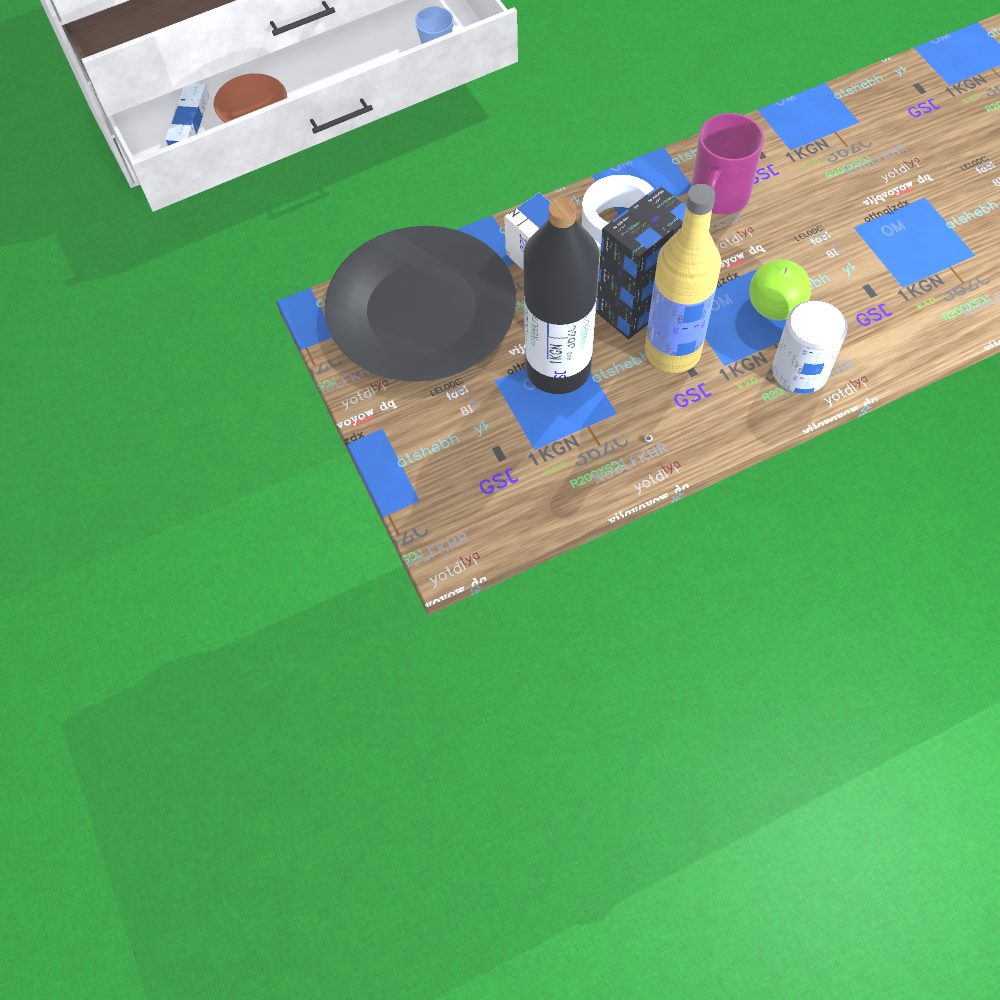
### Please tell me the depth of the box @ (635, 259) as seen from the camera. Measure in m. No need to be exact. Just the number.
1.4

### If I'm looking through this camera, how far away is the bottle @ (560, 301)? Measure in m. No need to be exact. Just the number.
1.3

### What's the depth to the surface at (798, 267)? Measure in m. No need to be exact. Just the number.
1.5

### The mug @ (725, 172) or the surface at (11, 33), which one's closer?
mug @ (725, 172)

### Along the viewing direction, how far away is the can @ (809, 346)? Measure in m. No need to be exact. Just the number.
1.4

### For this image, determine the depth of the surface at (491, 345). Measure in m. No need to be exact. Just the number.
1.5

